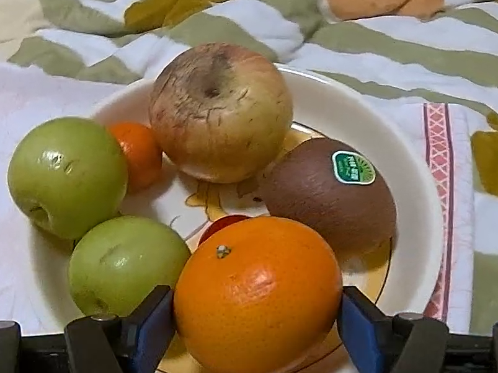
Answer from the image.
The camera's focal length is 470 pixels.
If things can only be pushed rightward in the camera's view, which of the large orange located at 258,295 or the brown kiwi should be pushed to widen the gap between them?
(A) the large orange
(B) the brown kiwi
B
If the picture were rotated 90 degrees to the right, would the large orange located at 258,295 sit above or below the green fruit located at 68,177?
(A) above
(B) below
B
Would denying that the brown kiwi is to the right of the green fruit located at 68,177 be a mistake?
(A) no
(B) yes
B
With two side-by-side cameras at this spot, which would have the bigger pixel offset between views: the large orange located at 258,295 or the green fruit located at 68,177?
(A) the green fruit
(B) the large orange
B
